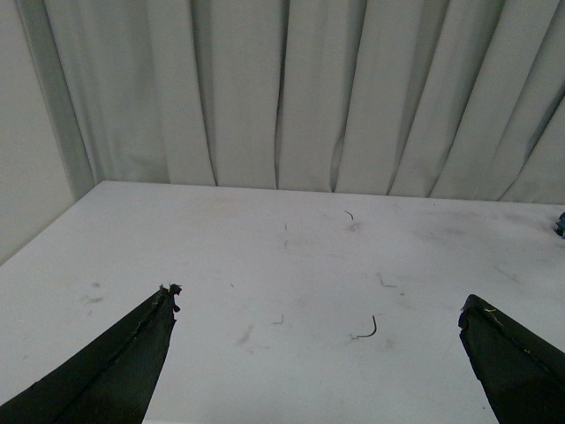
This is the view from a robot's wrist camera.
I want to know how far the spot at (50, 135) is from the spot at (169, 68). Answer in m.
0.232 metres

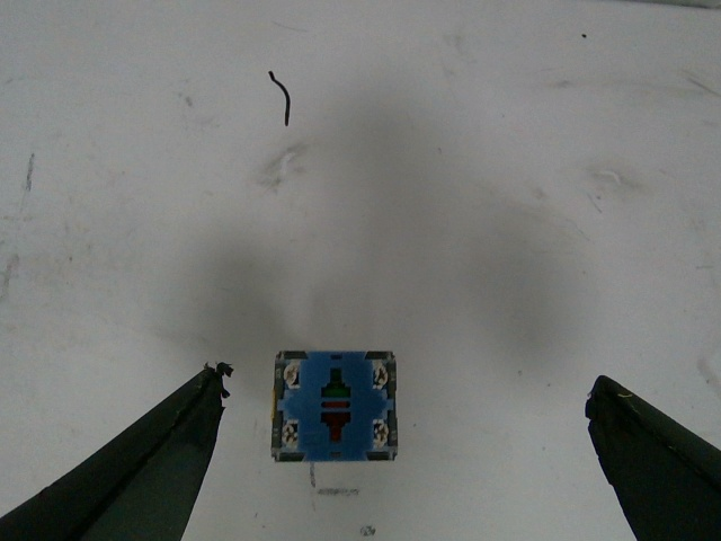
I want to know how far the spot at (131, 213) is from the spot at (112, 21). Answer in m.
0.116 metres

